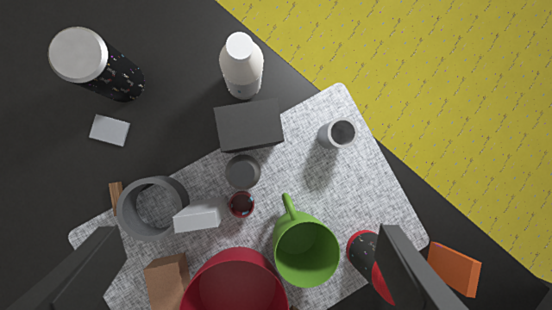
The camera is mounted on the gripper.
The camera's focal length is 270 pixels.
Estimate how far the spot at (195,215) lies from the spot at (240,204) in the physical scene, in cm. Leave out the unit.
13.1

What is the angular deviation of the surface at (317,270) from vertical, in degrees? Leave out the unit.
2

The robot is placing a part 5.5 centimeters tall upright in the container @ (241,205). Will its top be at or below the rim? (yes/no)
No

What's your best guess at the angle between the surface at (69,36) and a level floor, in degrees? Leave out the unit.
0

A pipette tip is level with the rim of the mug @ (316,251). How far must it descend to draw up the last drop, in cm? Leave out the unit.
10.3

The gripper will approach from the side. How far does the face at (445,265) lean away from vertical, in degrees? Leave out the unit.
0

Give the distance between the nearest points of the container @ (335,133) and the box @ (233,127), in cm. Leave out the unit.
7.0

